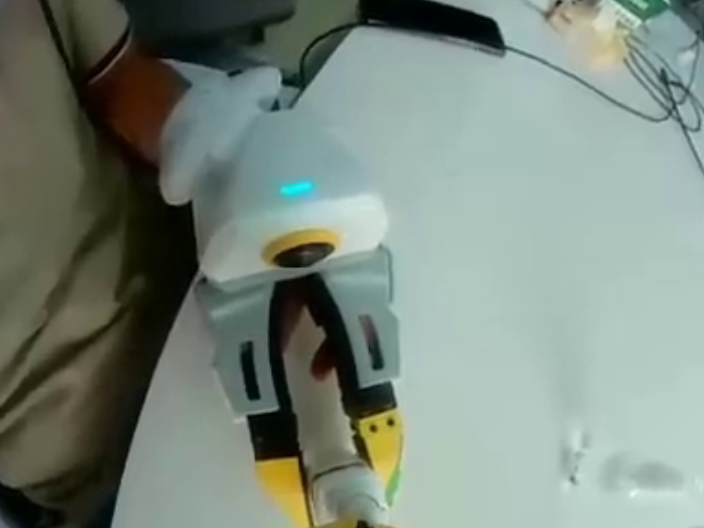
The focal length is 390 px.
- point column 52, row 439 compared to the bottle seen at column 343, row 484, nearer: The bottle seen at column 343, row 484.
- point column 55, row 252 compared to point column 343, row 323, nearer: Point column 343, row 323.
- point column 648, row 462 compared to point column 39, row 318, nearer: Point column 39, row 318.
